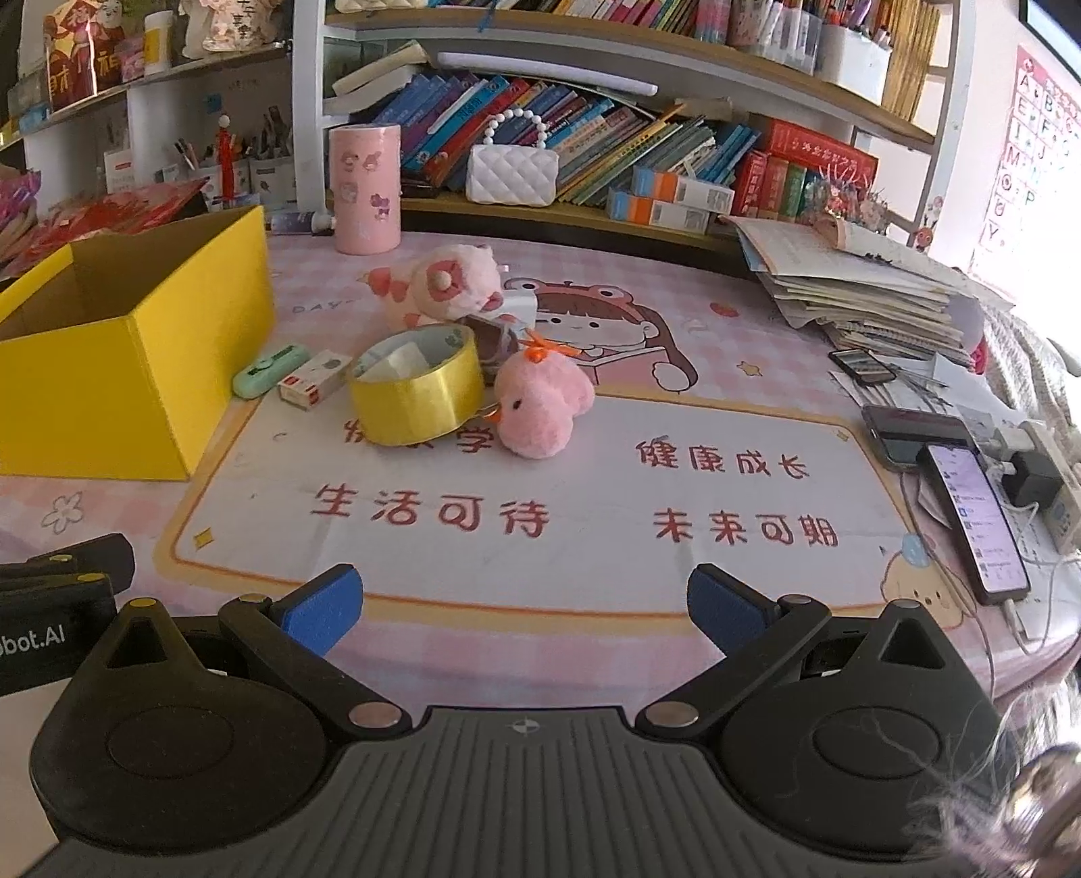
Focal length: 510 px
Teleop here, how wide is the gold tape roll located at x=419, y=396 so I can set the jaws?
That'd be about 8.4 cm.
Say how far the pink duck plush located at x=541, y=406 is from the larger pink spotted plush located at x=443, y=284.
That's roughly 11.0 cm.
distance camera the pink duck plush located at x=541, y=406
That's 30.2 cm.
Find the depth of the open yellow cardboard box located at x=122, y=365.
21.3 cm from the camera.
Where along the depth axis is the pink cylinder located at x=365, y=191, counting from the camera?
52.5 cm from the camera.
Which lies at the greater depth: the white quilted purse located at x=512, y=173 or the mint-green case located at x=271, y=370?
The white quilted purse, I'd say.
